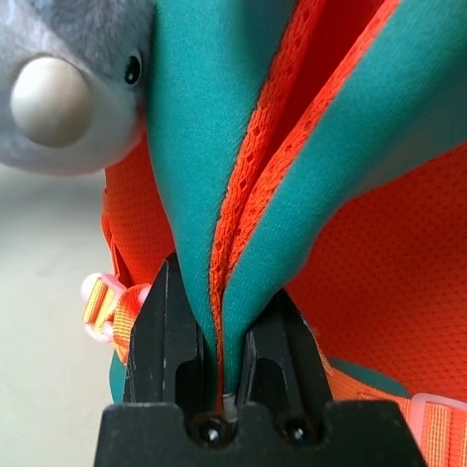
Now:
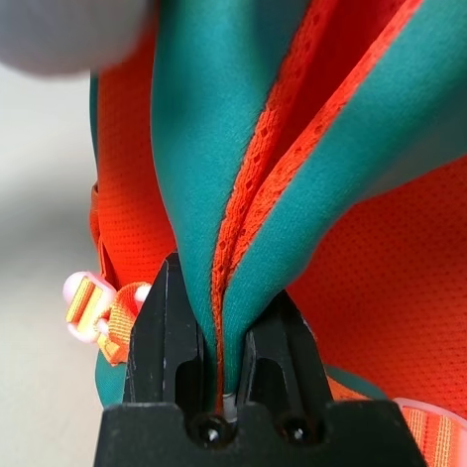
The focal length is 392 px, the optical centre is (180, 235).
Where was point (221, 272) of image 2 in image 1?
[219, 272]
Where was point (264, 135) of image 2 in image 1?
[256, 134]
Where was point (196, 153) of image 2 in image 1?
[188, 154]
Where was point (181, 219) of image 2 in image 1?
[177, 221]
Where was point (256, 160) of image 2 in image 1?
[249, 159]
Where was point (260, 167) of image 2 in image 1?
[254, 166]
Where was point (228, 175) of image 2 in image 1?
[222, 175]
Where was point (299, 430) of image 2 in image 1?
on the gripper
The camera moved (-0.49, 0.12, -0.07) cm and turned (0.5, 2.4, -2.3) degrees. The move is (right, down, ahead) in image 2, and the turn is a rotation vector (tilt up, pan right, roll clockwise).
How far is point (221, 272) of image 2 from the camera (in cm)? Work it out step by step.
Same point in image 1: (219, 272)
Lens distortion: small
Corrected for the turn = (219, 272) rotated by (-0.5, -2.4, 2.3) degrees = (201, 277)
Parallax in x = 201 − 221 = -20 px
Pixels from centre = 201 − 180 = 21 px
Depth = (focal length × move right − pixels from centre × move ahead) ÷ parallax = (392 × (-0.49) − 21 × (-0.07)) ÷ (-20) = (-192.08 − (-1.47)) ÷ (-20) = -190.61 ÷ (-20) = 9.5 cm
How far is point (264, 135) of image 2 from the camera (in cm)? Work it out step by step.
Same point in image 1: (256, 134)
Lens distortion: small
Corrected for the turn = (256, 134) rotated by (-0.5, -2.4, 2.3) degrees = (243, 141)
Parallax in x = 243 − 264 = -21 px
Pixels from centre = 243 − 180 = 63 px
Depth = (focal length × move right − pixels from centre × move ahead) ÷ parallax = (392 × (-0.49) − 63 × (-0.07)) ÷ (-21) = (-192.08 − (-4.41)) ÷ (-21) = -187.67 ÷ (-21) = 8.9 cm
